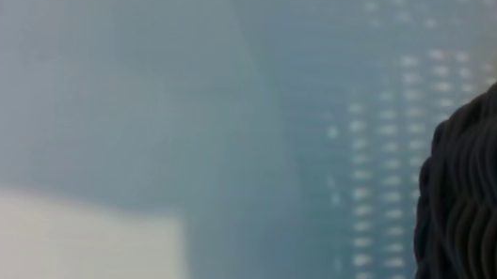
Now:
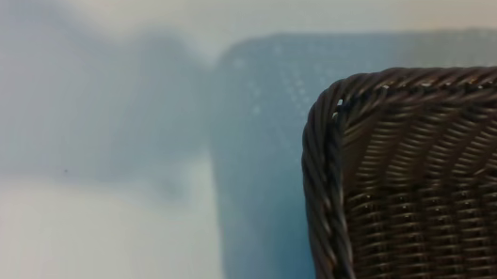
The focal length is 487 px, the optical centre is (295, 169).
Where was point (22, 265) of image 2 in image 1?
out of view
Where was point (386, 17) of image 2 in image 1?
out of view
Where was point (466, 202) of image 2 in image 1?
out of view
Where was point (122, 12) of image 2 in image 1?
out of view
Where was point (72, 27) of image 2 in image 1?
out of view
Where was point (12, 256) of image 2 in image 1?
out of view
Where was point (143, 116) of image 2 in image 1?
out of view
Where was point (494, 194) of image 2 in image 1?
out of view
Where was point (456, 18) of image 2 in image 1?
out of view
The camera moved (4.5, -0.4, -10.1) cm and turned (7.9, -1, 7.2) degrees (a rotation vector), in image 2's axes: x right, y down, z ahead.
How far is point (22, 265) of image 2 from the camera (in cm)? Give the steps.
In image 1: out of view, so can't triangulate
Depth by eye: about 26.8 cm
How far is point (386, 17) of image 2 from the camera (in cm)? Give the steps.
In image 1: out of view, so can't triangulate
Depth by eye: about 36.8 cm
